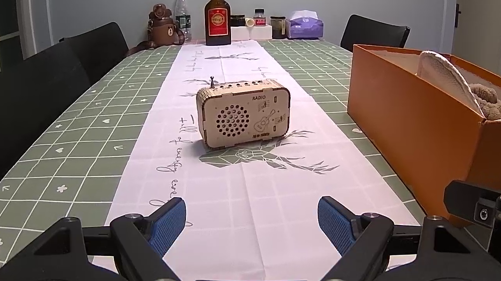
Locate a wooden radio with one point.

x=244, y=117

Point to the purple tissue box.

x=305, y=27

Find the white table runner. Give the pixel, then the depth in mm.

x=227, y=184, 304 mm

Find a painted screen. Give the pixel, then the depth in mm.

I can't spot any painted screen.

